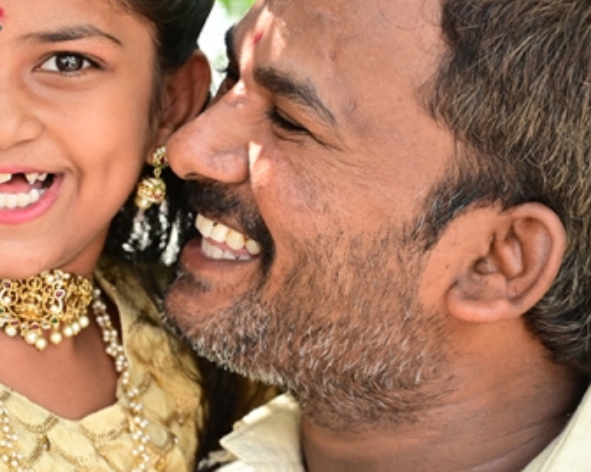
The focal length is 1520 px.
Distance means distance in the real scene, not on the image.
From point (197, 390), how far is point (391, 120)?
0.62 m

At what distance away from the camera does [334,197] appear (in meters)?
2.43

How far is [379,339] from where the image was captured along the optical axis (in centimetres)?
247

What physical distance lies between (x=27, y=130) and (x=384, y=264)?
2.02 feet

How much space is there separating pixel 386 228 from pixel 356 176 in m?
0.10

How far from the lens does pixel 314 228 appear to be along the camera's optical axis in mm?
2429

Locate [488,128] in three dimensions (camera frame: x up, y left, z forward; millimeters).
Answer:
(170, -306, 2434)

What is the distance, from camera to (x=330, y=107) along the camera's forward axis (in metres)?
2.42

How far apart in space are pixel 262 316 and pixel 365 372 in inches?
7.5

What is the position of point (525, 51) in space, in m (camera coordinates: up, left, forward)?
(0.29, -0.36, 2.41)

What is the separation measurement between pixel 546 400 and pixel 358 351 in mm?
348

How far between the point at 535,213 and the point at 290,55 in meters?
0.47

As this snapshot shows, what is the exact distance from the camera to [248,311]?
243 cm

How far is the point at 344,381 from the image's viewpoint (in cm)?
246

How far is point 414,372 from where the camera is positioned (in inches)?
98.1

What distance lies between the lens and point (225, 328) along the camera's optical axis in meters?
2.43

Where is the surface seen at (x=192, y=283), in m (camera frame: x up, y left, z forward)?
(-0.08, 0.17, 2.48)

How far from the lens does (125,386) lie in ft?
8.43

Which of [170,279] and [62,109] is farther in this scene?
[170,279]
